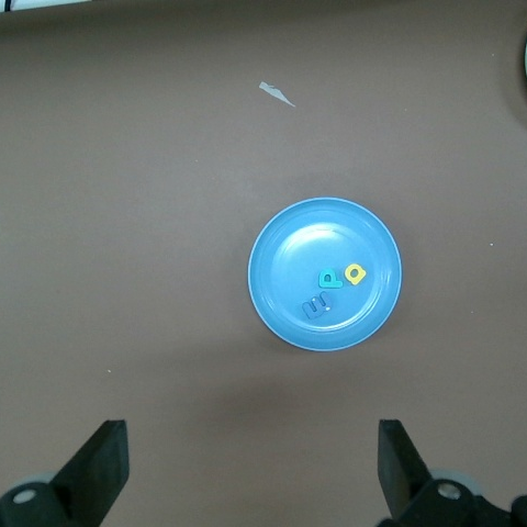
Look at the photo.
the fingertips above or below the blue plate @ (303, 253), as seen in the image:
below
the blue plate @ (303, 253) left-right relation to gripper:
right
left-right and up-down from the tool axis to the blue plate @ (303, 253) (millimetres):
39 right, 47 up
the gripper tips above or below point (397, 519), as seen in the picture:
above
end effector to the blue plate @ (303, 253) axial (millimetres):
400
